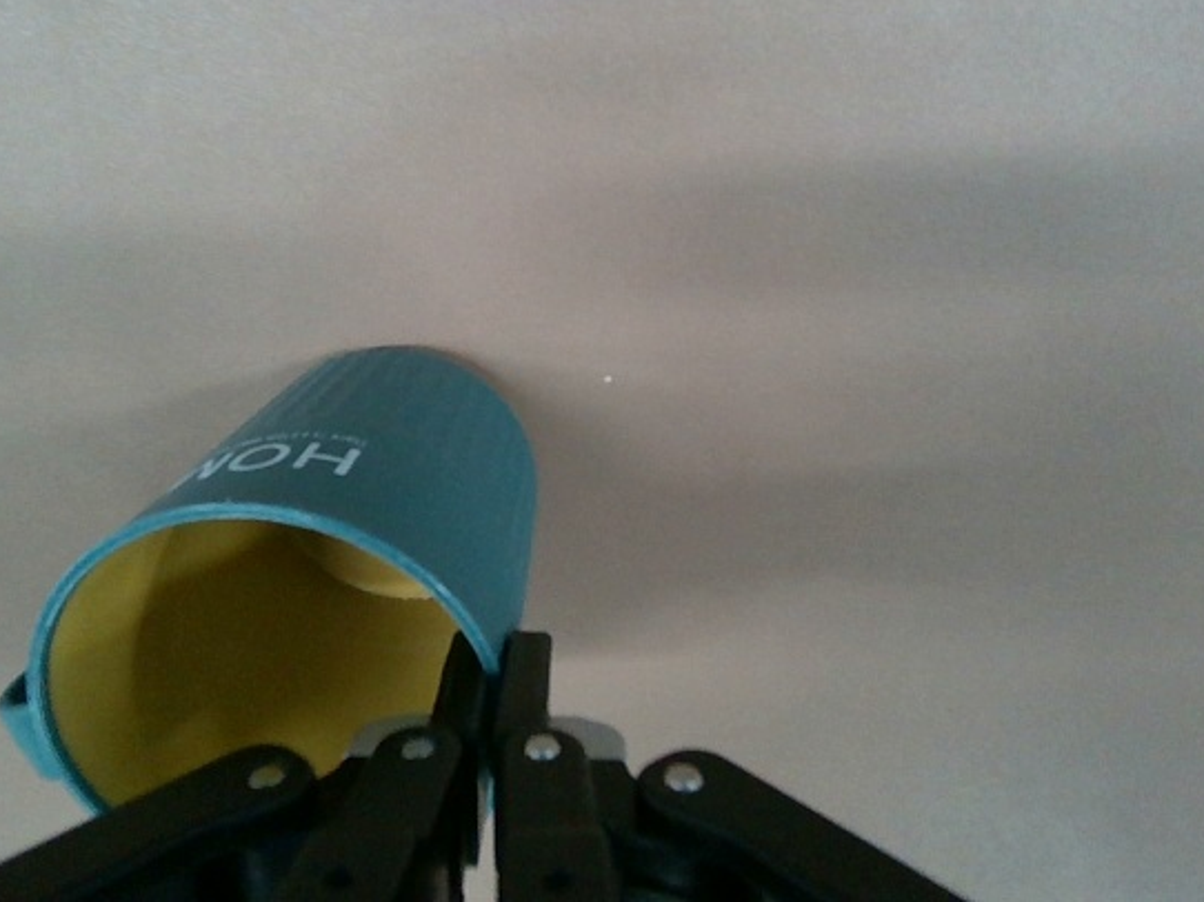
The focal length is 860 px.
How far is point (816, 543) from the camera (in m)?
0.242
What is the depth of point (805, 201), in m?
0.212
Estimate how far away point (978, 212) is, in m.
0.213
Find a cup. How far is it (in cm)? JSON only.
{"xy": [283, 600], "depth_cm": 21.9}
